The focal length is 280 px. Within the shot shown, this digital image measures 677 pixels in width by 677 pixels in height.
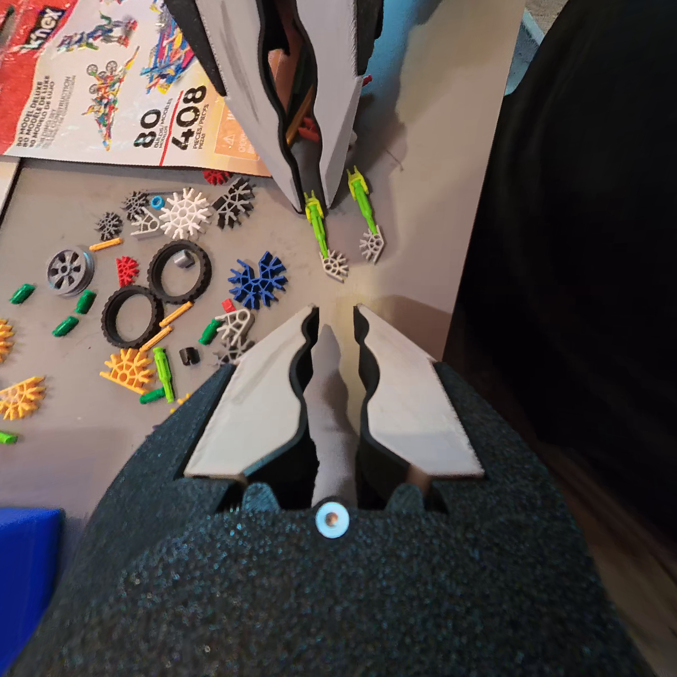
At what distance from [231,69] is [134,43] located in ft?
0.65

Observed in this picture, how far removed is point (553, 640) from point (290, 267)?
6.96 inches

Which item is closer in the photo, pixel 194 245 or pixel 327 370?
pixel 327 370

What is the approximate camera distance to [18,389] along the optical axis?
19.8 cm

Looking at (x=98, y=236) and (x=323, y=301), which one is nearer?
(x=323, y=301)

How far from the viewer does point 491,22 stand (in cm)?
18.1

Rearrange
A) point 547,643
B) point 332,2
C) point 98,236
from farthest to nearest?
point 98,236, point 332,2, point 547,643

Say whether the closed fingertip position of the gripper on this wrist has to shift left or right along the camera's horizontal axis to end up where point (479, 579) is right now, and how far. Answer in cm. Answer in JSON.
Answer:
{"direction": "right", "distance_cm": 2.2}

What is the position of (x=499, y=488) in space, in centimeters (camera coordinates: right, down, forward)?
(3.4, 3.2, 6.0)

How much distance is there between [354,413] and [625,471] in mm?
160

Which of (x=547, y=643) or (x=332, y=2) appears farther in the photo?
(x=332, y=2)

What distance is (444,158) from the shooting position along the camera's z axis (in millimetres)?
173

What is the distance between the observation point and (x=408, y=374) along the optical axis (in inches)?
3.56

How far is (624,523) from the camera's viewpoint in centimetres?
19.2

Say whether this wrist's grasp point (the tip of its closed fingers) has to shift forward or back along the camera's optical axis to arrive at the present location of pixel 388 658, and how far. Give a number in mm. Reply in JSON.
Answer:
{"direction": "back", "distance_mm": 114}

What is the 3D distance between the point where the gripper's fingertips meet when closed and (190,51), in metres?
0.23

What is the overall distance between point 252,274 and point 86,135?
0.629 ft

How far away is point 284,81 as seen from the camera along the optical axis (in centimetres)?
18.5

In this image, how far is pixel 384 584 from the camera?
0.04 metres

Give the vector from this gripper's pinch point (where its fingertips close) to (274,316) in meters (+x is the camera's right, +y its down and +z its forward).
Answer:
(-0.040, 0.001, 0.026)

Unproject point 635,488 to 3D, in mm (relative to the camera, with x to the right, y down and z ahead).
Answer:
(175, 88, 167)

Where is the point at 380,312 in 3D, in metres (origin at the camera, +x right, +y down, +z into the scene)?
(0.025, -0.015, 0.165)

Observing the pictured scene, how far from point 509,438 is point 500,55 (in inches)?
9.18

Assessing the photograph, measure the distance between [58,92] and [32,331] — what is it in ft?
0.66

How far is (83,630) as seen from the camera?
40 millimetres

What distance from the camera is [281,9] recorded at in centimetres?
14.4

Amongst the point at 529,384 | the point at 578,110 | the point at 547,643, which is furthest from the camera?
the point at 529,384
